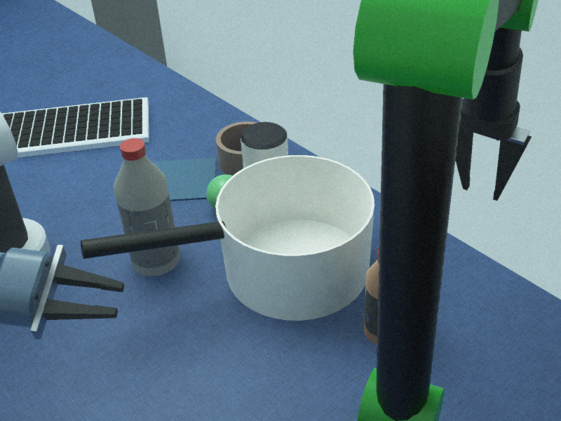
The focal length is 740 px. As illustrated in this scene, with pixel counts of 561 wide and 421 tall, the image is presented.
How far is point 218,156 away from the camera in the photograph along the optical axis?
3.866 feet

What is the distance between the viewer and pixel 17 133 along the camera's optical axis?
126.8 cm

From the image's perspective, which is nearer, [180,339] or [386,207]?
[386,207]

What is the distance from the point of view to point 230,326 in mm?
936

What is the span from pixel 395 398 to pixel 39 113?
3.092 ft

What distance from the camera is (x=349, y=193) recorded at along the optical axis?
39.71 inches

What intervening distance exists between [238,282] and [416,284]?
0.470m

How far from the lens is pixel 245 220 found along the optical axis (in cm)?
104.3

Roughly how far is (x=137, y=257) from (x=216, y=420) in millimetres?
266

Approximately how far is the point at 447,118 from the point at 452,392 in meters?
0.522

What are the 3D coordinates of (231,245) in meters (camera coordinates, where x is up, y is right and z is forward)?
(-0.042, -0.060, 0.906)

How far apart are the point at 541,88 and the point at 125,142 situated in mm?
2240

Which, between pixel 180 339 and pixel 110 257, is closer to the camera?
pixel 180 339

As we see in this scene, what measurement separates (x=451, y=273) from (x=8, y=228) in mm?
591

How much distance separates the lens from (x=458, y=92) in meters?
0.379

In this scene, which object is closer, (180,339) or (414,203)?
(414,203)

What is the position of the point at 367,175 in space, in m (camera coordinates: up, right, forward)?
(0.113, 0.283, 2.429)

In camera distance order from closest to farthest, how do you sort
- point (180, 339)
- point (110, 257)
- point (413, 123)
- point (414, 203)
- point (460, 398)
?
point (413, 123) → point (414, 203) → point (460, 398) → point (180, 339) → point (110, 257)

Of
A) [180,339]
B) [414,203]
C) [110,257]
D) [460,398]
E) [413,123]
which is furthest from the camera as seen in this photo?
[110,257]

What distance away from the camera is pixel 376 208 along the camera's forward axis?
43.37 inches

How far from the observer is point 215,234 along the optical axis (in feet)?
2.978

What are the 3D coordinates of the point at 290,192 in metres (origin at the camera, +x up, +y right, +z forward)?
(0.025, 0.014, 1.052)

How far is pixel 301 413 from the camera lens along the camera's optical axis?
0.833 metres
